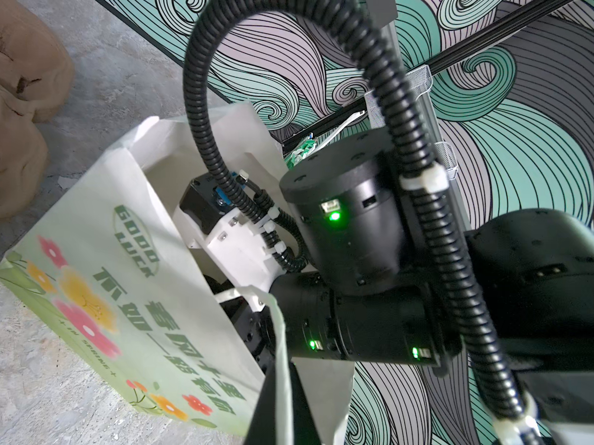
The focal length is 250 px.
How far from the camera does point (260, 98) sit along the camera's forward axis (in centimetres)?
71.1

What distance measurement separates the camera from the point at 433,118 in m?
0.651

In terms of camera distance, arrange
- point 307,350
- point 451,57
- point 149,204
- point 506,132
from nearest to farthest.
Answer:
point 149,204 < point 307,350 < point 506,132 < point 451,57

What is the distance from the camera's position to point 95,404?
24.8cm

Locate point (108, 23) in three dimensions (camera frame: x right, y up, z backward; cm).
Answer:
(-31.2, 30.9, -39.9)

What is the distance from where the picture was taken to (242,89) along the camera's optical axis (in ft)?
2.195

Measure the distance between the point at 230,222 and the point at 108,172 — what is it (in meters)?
0.081

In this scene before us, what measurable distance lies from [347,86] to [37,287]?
0.774 meters

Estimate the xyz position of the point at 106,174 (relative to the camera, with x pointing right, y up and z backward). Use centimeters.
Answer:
(-7.4, 1.7, -9.1)

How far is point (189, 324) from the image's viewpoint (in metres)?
0.127

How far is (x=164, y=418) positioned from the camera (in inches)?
11.96

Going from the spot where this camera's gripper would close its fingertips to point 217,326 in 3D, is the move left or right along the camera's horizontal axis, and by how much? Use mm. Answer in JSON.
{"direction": "left", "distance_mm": 32}

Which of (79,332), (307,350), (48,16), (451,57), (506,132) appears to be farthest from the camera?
(451,57)

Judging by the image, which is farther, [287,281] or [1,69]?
[1,69]

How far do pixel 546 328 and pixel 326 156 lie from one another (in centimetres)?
11.1

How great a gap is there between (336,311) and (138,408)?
0.280 meters

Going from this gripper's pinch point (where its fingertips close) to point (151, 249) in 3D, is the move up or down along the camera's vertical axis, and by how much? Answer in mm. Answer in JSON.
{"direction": "up", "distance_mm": 42}

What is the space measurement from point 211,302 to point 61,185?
304 millimetres

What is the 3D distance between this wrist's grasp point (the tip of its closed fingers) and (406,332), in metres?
0.073

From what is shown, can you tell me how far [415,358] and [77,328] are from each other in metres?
0.253

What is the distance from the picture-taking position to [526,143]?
598 mm

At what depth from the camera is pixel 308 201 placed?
0.111 m

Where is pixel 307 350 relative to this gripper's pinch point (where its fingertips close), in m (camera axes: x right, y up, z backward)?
(0.014, -0.024, -0.067)

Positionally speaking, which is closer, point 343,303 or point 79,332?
point 343,303

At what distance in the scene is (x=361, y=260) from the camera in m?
0.115

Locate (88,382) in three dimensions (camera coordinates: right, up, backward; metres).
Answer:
(-0.225, -0.161, -0.248)

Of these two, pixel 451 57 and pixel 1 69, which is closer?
pixel 1 69
